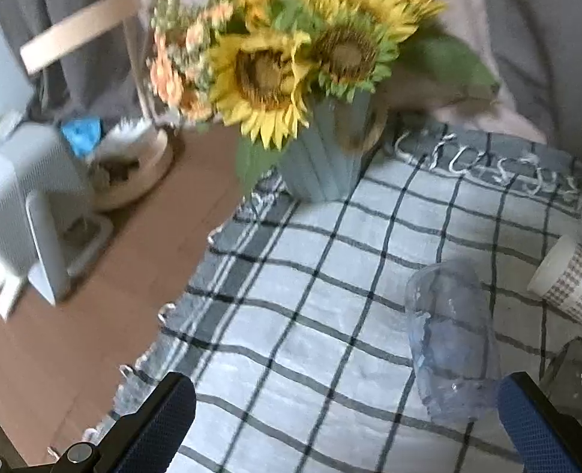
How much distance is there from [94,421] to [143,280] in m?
0.173

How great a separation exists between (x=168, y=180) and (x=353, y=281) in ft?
1.103

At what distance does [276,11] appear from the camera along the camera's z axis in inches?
9.71

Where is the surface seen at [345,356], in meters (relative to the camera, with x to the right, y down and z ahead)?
(0.046, 0.104, 0.304)

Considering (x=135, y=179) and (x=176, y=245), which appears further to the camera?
(x=135, y=179)

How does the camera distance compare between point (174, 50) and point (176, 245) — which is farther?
point (176, 245)

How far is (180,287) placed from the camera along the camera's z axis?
395 mm

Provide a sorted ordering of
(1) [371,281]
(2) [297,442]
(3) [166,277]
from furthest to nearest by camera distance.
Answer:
(3) [166,277] > (1) [371,281] > (2) [297,442]

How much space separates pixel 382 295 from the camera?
0.341 metres

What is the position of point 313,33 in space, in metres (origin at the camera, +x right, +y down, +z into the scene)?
(0.012, -0.154, 0.248)

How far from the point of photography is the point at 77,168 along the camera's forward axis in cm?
38.6

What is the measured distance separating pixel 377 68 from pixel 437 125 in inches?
10.03

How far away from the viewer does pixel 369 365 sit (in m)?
0.295

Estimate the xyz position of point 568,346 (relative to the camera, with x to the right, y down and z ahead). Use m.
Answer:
(0.222, 0.086, 0.225)

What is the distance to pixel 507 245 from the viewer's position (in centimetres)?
35.1

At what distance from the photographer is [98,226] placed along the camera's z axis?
48.6 cm

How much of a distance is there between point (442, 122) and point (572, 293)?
294mm

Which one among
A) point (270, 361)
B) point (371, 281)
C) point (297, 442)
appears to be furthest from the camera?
point (371, 281)

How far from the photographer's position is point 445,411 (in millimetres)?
228

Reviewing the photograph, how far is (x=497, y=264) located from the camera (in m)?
0.338

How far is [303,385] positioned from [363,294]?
0.348 ft

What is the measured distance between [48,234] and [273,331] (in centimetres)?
28.5

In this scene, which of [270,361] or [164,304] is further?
[164,304]
